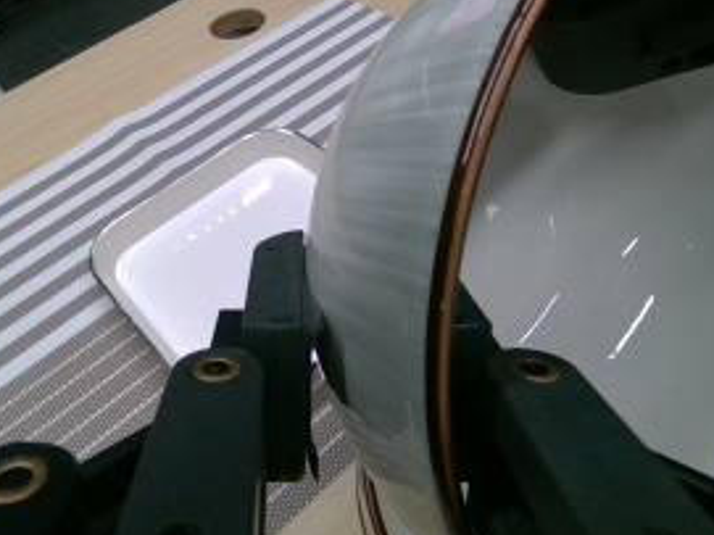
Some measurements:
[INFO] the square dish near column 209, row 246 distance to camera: 327 mm
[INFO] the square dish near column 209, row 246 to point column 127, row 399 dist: 98 mm
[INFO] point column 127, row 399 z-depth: 273 mm
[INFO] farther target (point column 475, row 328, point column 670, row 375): Point column 670, row 375
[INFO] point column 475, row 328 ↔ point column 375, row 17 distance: 446 mm
